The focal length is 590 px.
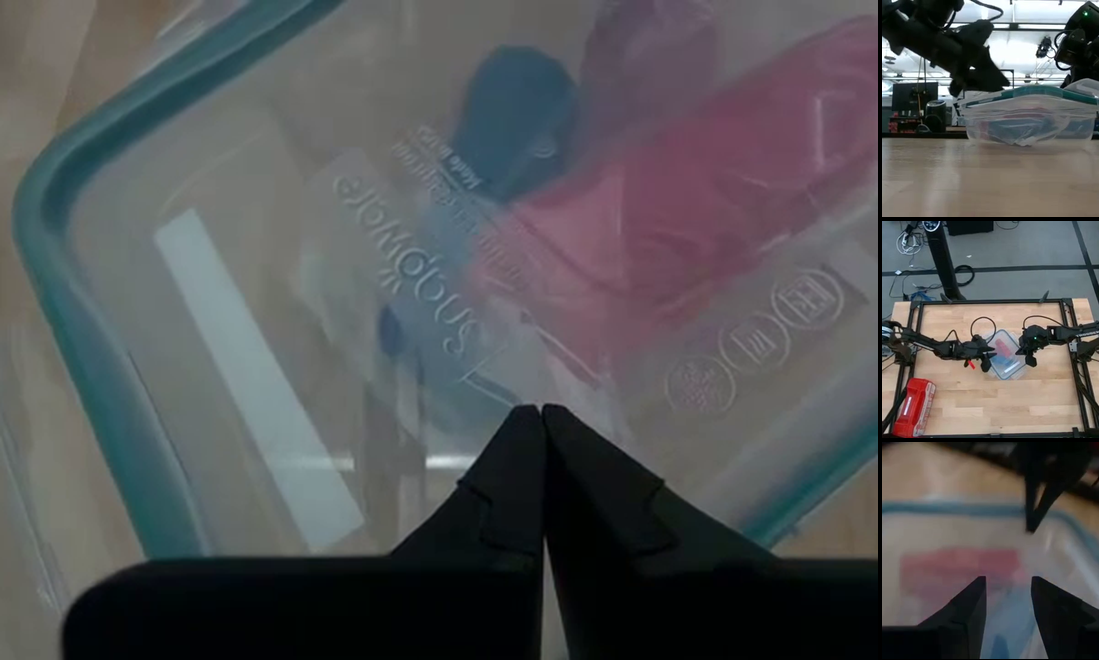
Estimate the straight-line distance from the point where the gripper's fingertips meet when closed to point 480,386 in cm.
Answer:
8.6

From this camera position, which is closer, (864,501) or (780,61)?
(864,501)

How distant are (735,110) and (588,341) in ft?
0.329

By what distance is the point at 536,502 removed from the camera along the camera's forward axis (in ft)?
0.224

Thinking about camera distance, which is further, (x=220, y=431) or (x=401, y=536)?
(x=220, y=431)

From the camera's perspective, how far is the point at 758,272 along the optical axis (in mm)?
180

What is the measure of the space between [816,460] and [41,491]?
255 mm

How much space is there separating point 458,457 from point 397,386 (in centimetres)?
3.3

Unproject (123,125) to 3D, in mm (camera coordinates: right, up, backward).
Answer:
(-139, 90, -272)

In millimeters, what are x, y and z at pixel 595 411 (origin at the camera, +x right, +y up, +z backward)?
(48, -25, -178)

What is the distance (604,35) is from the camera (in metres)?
0.229

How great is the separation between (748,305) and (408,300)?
0.367 ft

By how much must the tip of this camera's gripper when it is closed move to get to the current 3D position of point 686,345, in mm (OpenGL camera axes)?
(58, 14, -71)

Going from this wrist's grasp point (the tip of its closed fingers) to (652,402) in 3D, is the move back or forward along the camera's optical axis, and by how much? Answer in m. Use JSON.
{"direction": "forward", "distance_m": 0.067}

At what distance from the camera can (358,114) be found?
0.250 meters

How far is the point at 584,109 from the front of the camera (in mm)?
220

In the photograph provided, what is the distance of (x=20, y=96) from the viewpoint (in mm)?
309

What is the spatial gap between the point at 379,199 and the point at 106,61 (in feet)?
0.576

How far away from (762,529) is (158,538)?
0.611ft

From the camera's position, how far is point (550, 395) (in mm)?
185

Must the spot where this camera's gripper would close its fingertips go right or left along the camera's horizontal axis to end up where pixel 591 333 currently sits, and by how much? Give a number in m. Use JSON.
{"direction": "right", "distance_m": 0.031}

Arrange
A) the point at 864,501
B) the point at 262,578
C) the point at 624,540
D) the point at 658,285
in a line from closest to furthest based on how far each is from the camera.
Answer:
the point at 262,578
the point at 624,540
the point at 864,501
the point at 658,285

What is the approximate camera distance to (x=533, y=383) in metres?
0.188

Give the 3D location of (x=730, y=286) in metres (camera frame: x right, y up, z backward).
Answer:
(0.092, 0.014, -0.181)

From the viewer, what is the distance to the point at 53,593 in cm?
20.1

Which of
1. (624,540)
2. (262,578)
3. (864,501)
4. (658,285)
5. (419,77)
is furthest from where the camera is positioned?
(419,77)

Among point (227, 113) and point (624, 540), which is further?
point (227, 113)
